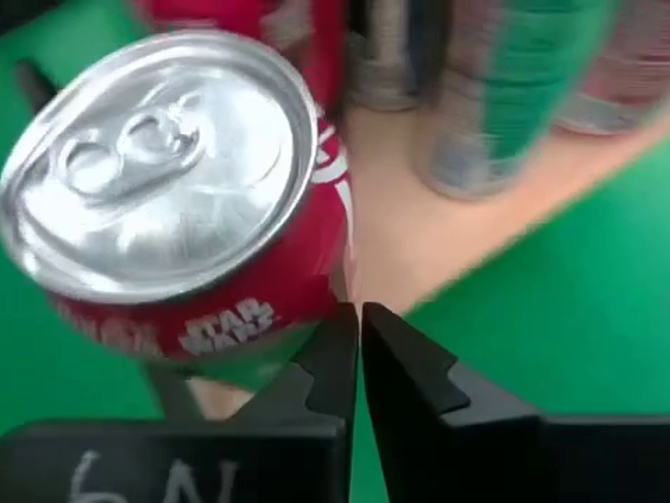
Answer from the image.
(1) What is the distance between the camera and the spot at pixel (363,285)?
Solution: about 19.5cm
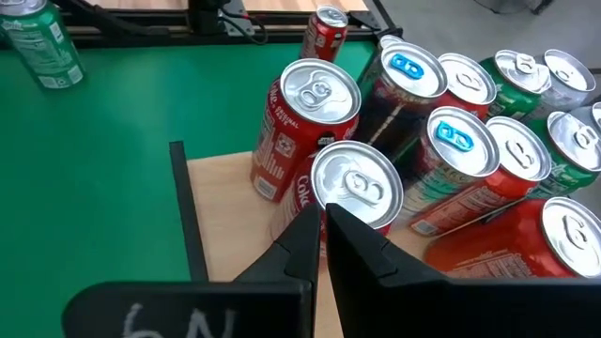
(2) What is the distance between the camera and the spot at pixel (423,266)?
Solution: about 6.3cm
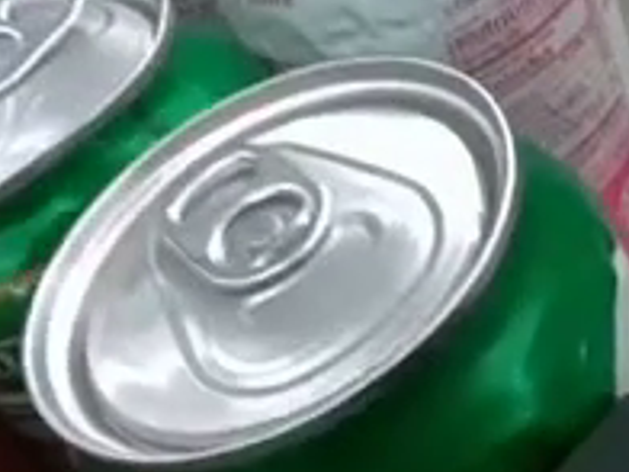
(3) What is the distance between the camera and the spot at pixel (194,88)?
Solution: about 14.8cm
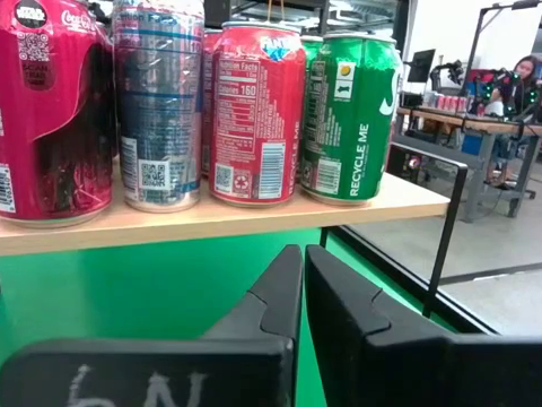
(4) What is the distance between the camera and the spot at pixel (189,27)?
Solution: about 21.4cm
